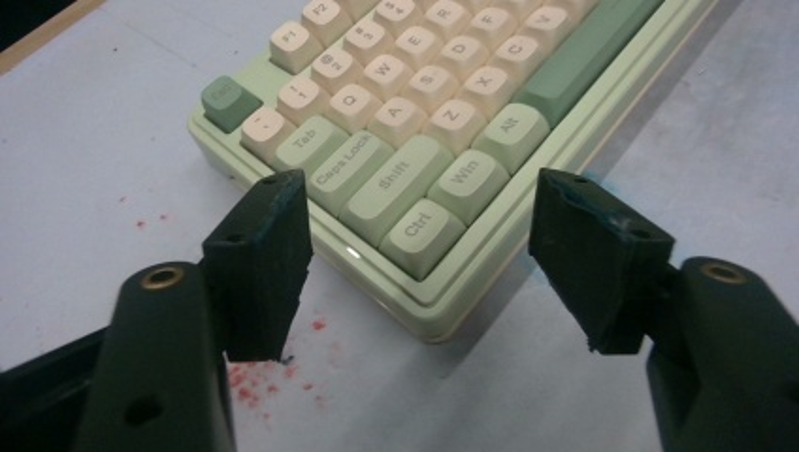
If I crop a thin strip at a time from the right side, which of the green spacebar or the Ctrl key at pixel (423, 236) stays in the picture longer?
the Ctrl key
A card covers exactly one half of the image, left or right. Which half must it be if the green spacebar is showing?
left
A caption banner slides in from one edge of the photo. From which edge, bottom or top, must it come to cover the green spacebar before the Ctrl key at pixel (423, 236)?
top
